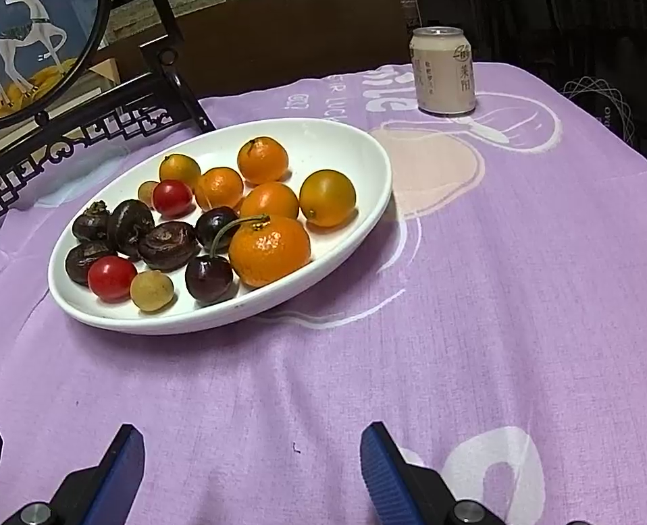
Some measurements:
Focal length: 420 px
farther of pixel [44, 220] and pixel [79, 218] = pixel [44, 220]
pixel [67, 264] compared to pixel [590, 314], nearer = pixel [590, 314]
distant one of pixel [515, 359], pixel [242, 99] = pixel [242, 99]
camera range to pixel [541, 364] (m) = 0.170
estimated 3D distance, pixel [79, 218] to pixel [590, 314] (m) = 0.350
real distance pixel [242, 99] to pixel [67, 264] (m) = 0.390
